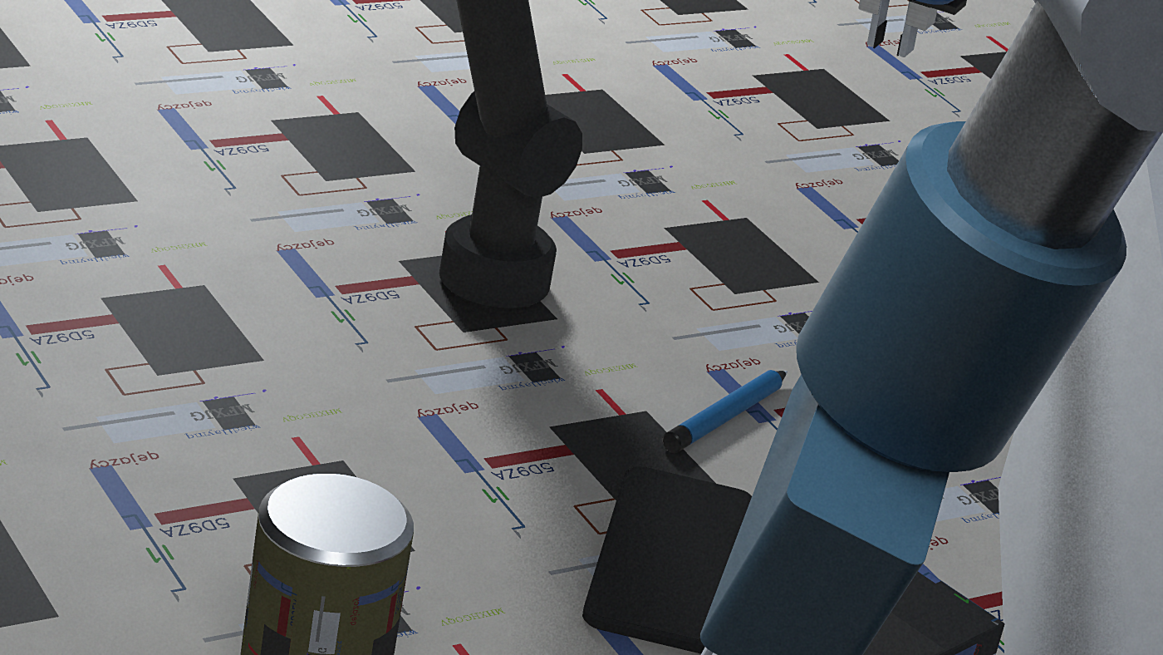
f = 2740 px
Q: Could you figure out which of the spot at pixel 373,199 and the phone at 664,557 is farther away?
A: the spot at pixel 373,199
Q: For this image, is the camera closer to the marker at 723,411 or not, when compared with the spot at pixel 1076,260? Answer yes or no.
A: no
Q: camera to the spot at pixel 771,377 distance pls
A: 5.5 feet
Q: From this vantage point, how far off is the spot at pixel 354,148?
A: 6.2 feet
Q: Estimate the distance that separates the marker at 723,411 and the phone at 664,557.
A: 0.5 feet
Q: How far is the spot at pixel 271,377 from me, looking through this camera?
A: 5.3 feet
Q: depth of the spot at pixel 363,472
A: 5.0 feet
Q: Depth of the spot at pixel 983,217 from the viewer?
A: 2.2 feet
